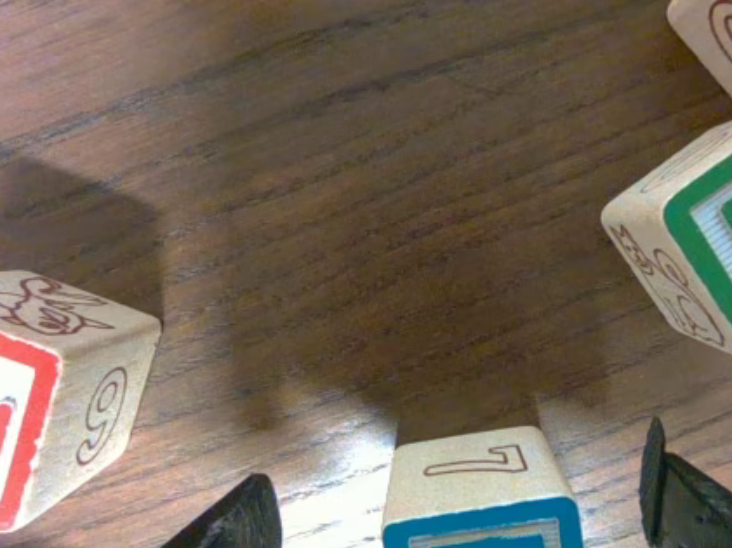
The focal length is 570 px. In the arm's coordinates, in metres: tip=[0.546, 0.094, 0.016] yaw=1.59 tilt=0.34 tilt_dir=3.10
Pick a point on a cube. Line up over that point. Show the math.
Cube: at (25, 354)
Going straight down, the gripper lands at: (449, 518)
Gap right in the image ≈ -0.060 m
Gap up in the image ≈ 0.030 m
Image right, in the arm's axes = (cos(yaw), sin(yaw)) = (cos(1.59), sin(1.59)) = (-0.019, 1.000)
Image up, in the arm's axes = (-sin(yaw), cos(yaw)) = (-1.000, -0.019)
Move = gap right * image right + gap up * image up = -0.060 * (-0.019, 1.000) + 0.030 * (-1.000, -0.019) = (-0.029, -0.061) m
Target = tip + move = (0.546, 0.094) + (-0.029, -0.061) = (0.517, 0.033) m
Length of the move = sqrt((-0.029)^2 + (-0.061)^2) = 0.068 m
Already lined up (within 0.02 m)? 0.068 >= 0.02, so no
